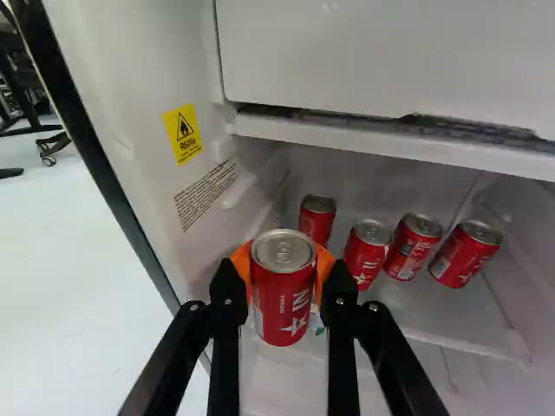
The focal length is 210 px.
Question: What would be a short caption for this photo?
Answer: Gripper handling drinks in a fridge

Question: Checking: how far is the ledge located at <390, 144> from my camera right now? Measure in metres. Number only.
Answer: 0.152

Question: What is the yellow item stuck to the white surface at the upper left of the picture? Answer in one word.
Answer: Sticker

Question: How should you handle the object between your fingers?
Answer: Grip it gently and avoid squeezing hard enough to dent it.

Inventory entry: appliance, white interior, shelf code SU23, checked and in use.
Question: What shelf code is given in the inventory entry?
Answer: SU23

